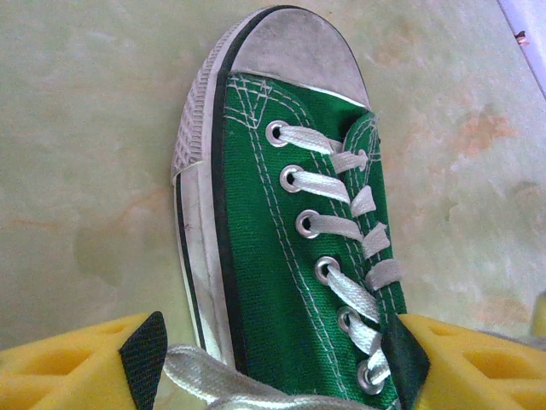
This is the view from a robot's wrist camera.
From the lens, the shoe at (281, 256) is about 110 millimeters away.
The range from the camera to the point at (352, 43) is 238 millimeters.
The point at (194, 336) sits 115 millimeters from the camera.
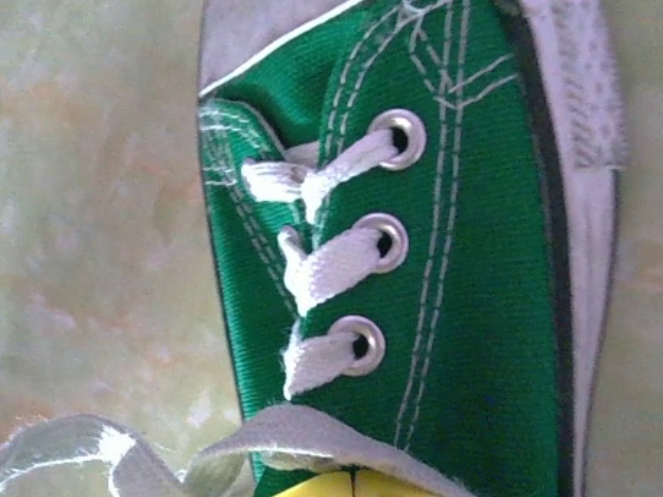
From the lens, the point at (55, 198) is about 230 millimeters away.
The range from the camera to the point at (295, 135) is 109 millimeters.
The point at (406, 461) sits 81 millimeters from the camera.
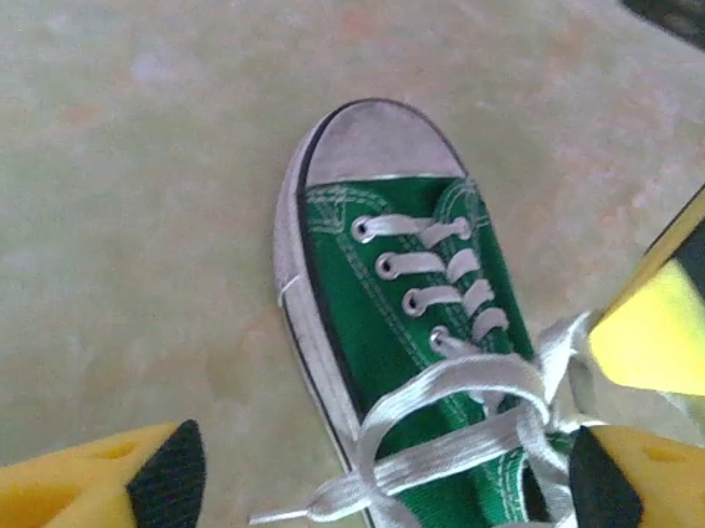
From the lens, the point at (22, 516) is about 75 millimeters away.
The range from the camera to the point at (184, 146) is 254 millimeters.
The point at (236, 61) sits 293 millimeters from the camera.
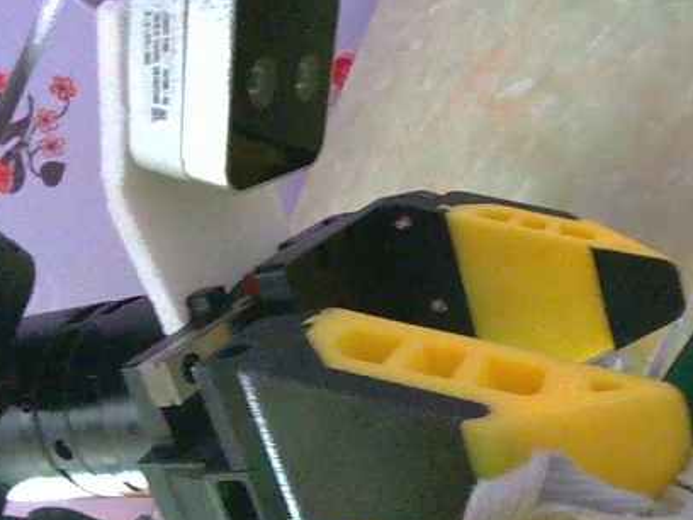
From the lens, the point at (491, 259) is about 175 millimeters away.
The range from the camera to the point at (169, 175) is 135 millimeters.
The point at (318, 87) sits 150 millimeters from the camera.
